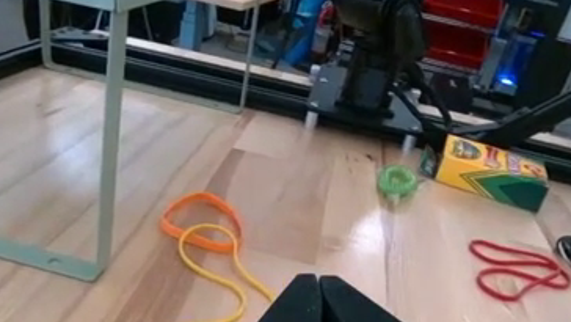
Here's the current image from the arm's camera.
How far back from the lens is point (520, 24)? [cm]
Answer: It's 355.4 centimeters away.
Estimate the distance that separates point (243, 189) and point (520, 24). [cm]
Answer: Approximately 366.6 centimeters.
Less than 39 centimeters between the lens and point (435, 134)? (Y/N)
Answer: N
